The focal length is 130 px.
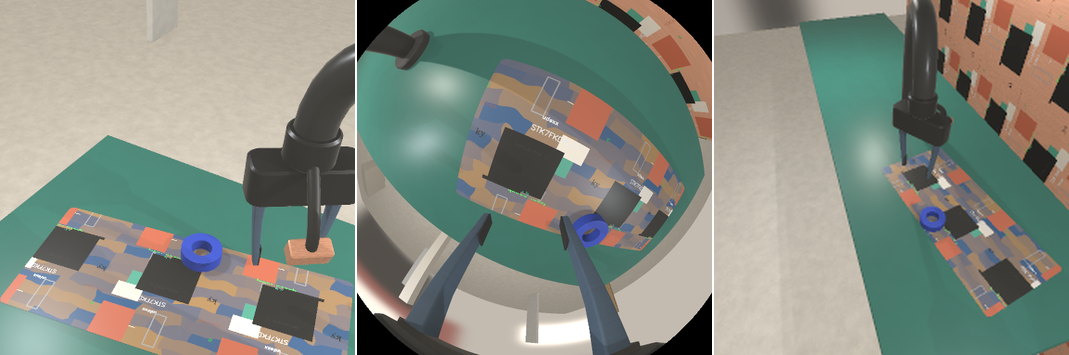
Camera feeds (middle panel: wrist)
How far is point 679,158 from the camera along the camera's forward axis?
15.2cm

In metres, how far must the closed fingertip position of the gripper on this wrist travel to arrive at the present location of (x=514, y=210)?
0.072

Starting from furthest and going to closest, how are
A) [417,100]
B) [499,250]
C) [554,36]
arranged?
[499,250] > [417,100] > [554,36]

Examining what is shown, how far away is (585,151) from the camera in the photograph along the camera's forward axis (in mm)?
160

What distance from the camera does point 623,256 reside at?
0.247m

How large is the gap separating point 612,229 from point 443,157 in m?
0.319

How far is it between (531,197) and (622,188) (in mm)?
146

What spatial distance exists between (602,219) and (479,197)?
194mm

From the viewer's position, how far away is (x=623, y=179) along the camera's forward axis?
0.563 feet

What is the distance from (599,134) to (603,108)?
35 mm

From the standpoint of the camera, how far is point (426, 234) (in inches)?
61.03

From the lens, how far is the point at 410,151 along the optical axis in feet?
0.530

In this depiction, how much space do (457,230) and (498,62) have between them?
291 mm

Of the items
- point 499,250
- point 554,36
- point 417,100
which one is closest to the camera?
point 554,36

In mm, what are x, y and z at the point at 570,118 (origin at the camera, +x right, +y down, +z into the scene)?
(44, -72, 145)

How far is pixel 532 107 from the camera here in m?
0.142

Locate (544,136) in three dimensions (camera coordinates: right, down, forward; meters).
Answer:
(0.013, -0.049, 0.155)

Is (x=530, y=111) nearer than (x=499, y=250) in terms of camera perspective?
Yes

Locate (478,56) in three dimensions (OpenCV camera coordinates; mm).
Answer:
(-76, -165, 114)

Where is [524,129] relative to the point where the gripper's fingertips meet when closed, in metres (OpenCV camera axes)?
(-0.003, -0.100, 0.028)

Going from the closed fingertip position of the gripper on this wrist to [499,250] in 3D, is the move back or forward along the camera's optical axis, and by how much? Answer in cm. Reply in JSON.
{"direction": "forward", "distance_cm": 10.6}

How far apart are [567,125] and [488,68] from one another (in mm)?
130

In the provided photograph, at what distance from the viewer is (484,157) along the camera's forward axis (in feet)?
0.542

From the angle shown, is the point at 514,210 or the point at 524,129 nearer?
the point at 524,129

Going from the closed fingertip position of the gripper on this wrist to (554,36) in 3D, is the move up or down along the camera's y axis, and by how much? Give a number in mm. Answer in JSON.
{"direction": "up", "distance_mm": 232}

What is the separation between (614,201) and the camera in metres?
0.185
